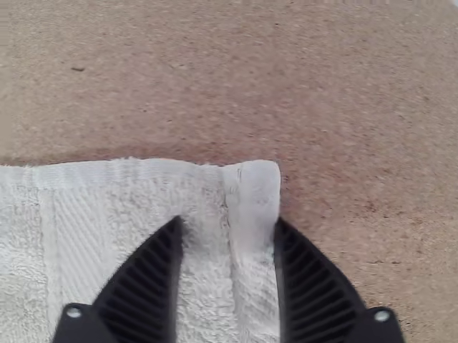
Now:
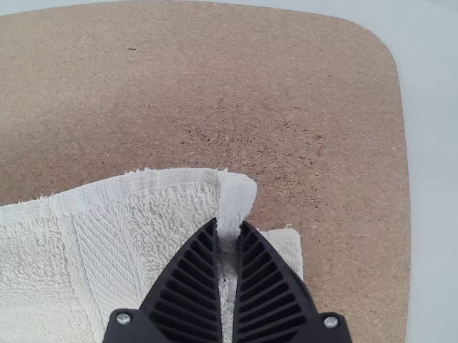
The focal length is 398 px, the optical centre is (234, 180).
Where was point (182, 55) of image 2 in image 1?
[172, 72]
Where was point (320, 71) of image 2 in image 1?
[412, 90]
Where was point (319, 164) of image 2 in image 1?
[415, 268]
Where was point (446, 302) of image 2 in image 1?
out of view
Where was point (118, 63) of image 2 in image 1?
[62, 99]
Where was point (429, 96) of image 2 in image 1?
out of view
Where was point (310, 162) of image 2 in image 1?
[404, 267]
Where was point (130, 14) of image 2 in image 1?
out of view
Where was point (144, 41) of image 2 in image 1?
[100, 49]
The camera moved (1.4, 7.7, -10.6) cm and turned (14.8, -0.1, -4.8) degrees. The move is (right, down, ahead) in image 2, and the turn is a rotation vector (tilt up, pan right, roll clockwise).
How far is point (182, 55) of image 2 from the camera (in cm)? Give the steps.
Match in image 1: (172, 72)
Lens distortion: too large to triangulate
Depth by eye ~ 24.5 cm
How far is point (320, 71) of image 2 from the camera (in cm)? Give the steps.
Match in image 1: (412, 90)
Lens distortion: too large to triangulate
Depth by eye ~ 24.2 cm
